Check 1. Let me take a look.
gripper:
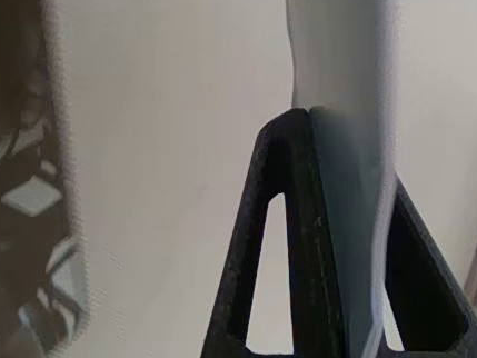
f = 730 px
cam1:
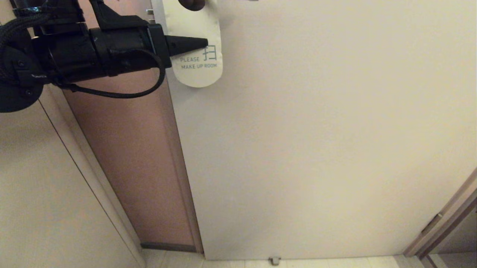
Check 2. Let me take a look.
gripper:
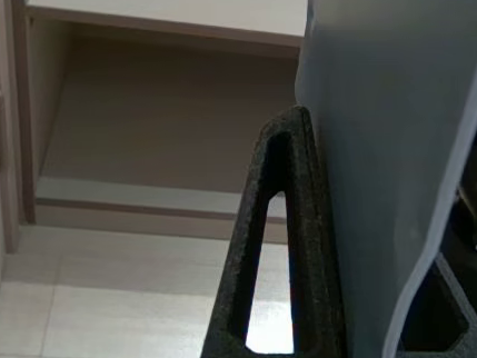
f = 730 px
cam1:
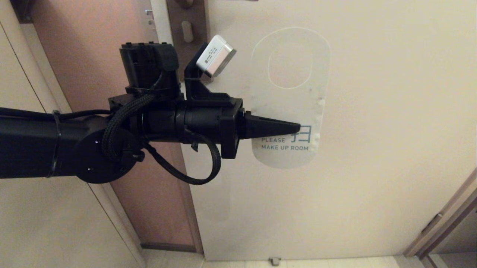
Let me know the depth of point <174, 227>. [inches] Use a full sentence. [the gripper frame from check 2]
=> The distance between the camera and point <174, 227> comes out to 48.3 in.
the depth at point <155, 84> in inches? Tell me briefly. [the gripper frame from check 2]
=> Measured from the camera, point <155, 84> is 57.2 in away.
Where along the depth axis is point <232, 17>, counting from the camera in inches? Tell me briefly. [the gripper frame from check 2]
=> The z-distance from the camera to point <232, 17> is 40.7 in.
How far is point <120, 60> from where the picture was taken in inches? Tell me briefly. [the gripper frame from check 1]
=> The range from the camera to point <120, 60> is 8.6 in.
